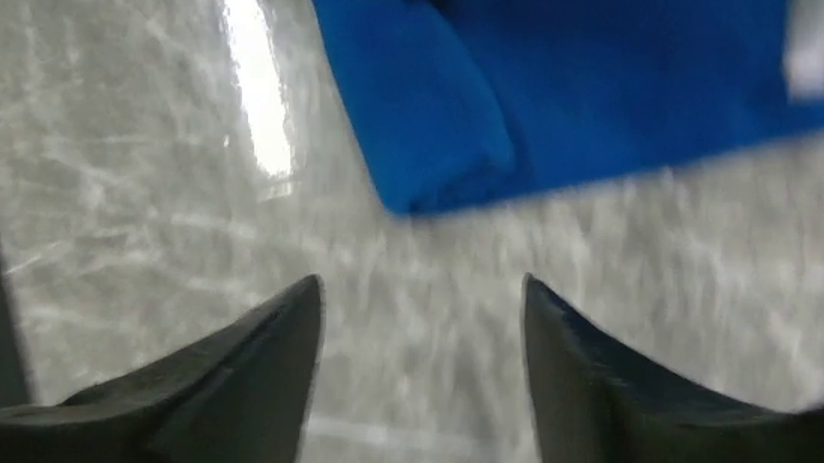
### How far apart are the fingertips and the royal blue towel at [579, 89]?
From the fingertips, the distance to the royal blue towel at [579, 89] comes to 15.0 cm.

